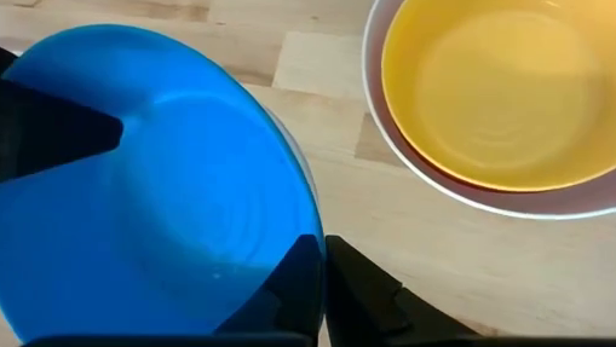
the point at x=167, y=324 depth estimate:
13.9 centimeters
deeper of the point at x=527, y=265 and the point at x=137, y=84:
the point at x=527, y=265
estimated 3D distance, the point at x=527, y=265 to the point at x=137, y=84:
21.9 centimeters
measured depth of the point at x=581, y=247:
21.8 centimeters
